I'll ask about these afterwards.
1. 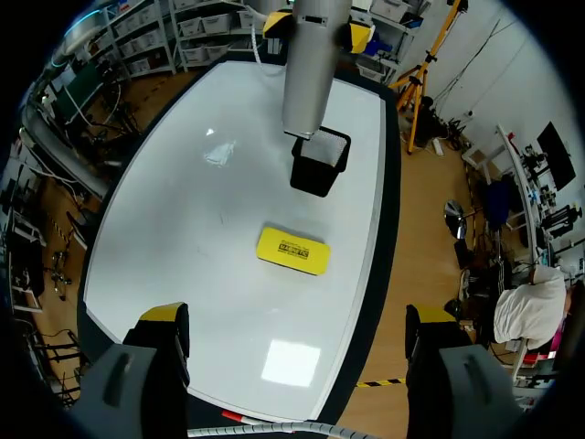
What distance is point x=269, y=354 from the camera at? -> 260 millimeters
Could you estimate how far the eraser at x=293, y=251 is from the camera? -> 287 millimeters
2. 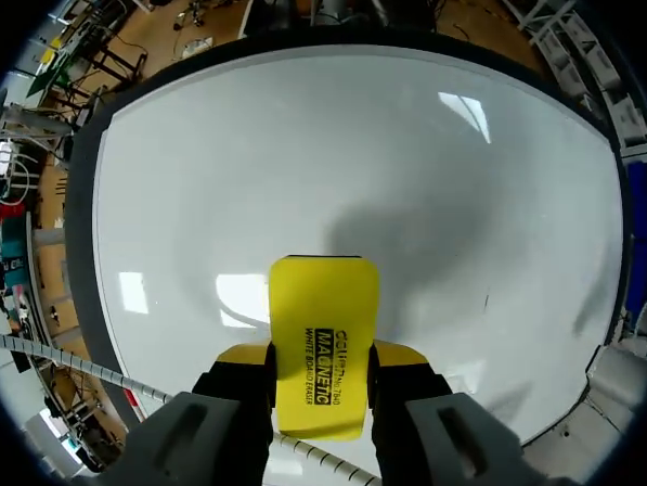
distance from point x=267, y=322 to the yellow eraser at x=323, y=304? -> 105 millimeters
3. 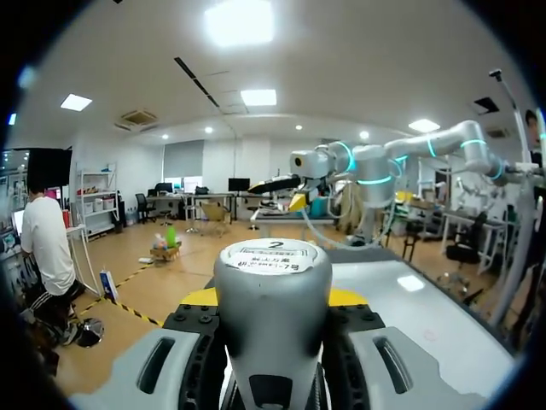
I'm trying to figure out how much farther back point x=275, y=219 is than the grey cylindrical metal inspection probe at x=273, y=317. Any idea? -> 1432 millimeters
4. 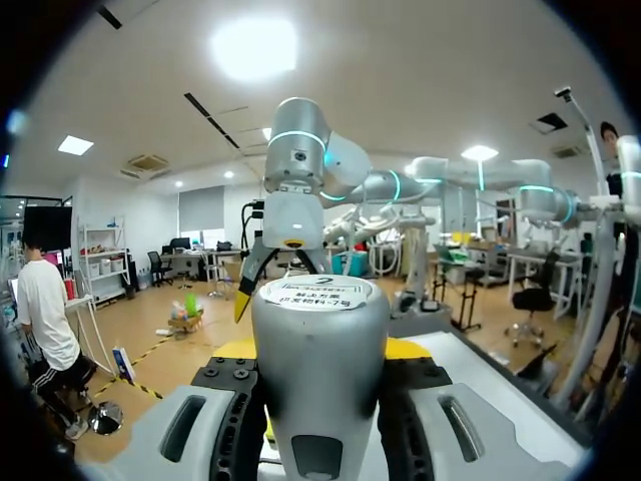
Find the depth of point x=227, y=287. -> 4161 millimeters
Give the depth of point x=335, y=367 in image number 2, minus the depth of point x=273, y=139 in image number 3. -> -4820 millimeters
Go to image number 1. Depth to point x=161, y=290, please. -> 267 millimeters
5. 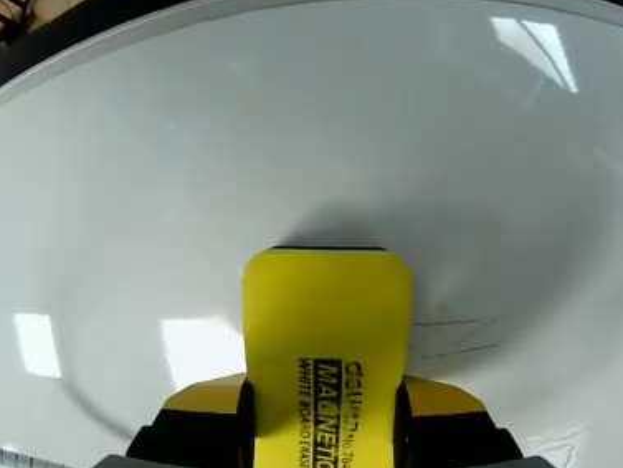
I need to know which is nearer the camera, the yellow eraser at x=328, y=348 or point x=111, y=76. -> The yellow eraser at x=328, y=348
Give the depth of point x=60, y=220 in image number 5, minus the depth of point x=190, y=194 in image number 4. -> -4576 millimeters
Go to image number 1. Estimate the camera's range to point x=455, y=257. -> 1226 millimeters
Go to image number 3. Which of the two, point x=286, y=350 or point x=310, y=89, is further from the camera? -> Point x=310, y=89
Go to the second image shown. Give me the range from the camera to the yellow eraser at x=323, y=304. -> 91 millimeters
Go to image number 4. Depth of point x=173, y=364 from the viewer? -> 1337 millimeters
